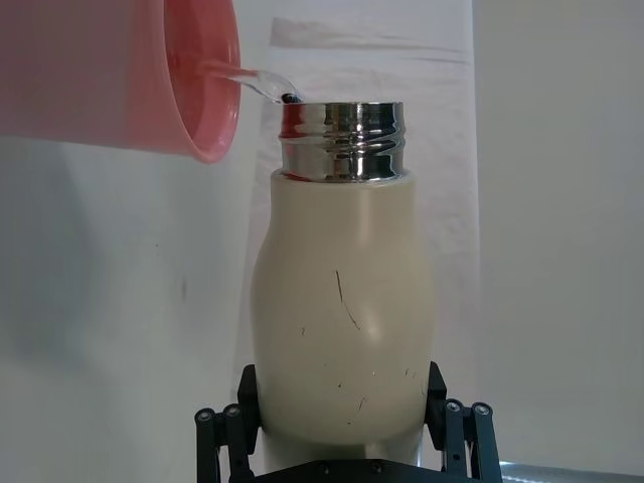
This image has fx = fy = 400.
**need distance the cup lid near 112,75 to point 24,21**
Looks like 0.023m.

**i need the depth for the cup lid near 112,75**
It's 0.102m away.

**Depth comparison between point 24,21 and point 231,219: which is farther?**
I think point 231,219.

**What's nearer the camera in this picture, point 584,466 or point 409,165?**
Closer: point 409,165

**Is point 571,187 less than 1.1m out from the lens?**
Yes

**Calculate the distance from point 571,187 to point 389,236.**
Straight line: 0.734m.

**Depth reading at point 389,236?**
Depth: 0.123m.

